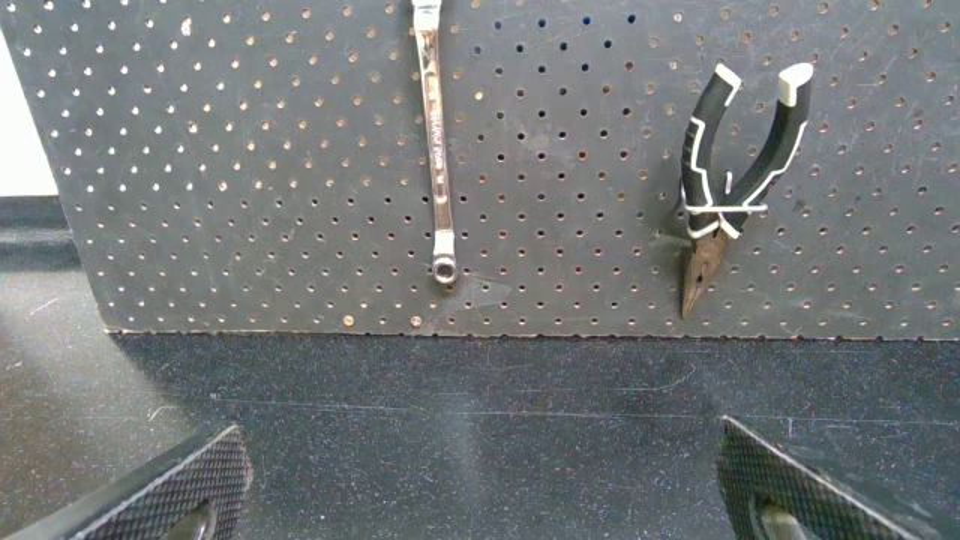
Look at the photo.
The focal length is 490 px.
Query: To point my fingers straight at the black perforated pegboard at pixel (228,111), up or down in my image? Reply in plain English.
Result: Up in the wrist-cam view.
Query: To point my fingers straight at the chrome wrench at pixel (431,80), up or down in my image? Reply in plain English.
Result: Up in the wrist-cam view.
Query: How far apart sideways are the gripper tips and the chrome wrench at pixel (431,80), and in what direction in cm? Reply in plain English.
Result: My estimate is 3.9 cm to the left.
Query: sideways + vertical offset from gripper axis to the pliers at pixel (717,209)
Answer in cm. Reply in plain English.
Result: Shift 13.5 cm to the right and 2.2 cm down.
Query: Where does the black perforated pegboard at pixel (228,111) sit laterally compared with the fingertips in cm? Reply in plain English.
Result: Something like 17.7 cm to the left.
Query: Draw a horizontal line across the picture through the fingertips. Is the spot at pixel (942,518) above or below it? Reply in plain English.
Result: The spot at pixel (942,518) appears below the fingertips in the picture.
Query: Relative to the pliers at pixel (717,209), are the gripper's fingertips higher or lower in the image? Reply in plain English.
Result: In the image, the gripper's fingertips appear lower than the pliers at pixel (717,209).
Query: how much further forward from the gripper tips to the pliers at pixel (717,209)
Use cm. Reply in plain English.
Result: Still 21.4 cm.
